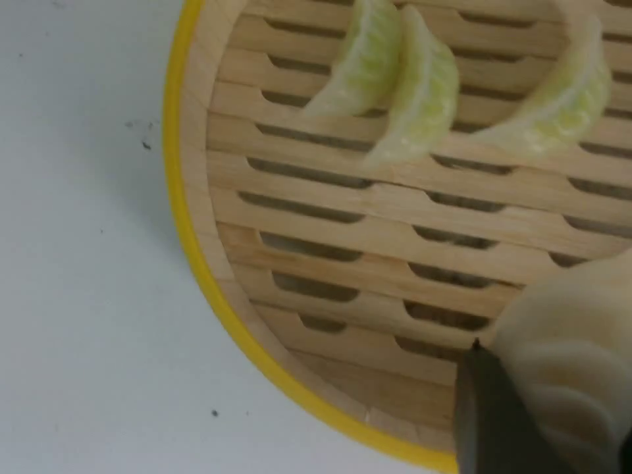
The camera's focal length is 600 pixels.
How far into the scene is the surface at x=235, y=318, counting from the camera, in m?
0.196 m

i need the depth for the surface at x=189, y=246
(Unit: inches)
7.9 in

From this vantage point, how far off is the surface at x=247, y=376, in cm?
26.1 cm

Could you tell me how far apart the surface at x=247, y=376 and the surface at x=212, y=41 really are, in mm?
139 mm

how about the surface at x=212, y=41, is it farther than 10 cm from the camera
Yes

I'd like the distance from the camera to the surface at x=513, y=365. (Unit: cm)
10.6 cm

